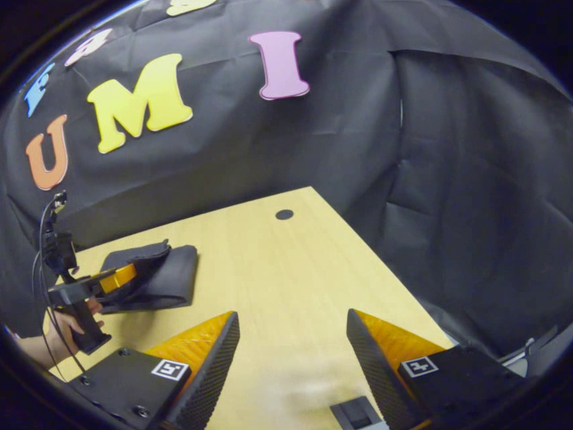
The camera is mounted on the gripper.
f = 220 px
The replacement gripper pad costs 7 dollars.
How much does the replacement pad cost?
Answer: 7 dollars
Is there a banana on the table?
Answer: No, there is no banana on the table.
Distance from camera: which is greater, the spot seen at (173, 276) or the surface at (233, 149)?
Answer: Looks like the surface at (233, 149).
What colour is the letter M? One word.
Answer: Yellow
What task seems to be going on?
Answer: Handling a dark, flat item with grippers
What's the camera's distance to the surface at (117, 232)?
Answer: I'd estimate 27.6 in.
